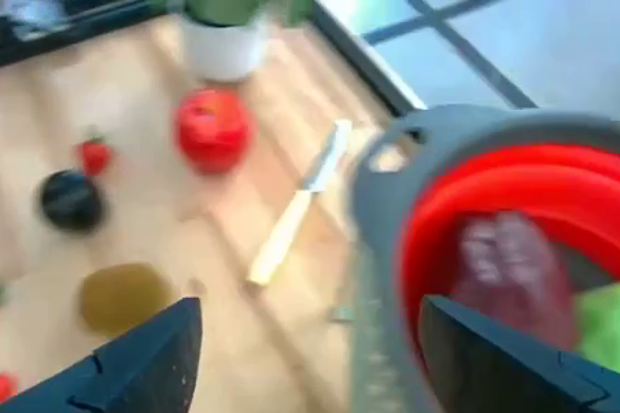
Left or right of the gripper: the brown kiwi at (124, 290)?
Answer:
left
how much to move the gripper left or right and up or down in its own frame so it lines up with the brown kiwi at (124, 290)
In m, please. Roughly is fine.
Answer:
left: 0.13 and down: 0.10
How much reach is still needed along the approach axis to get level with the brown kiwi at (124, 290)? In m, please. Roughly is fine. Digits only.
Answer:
0.22
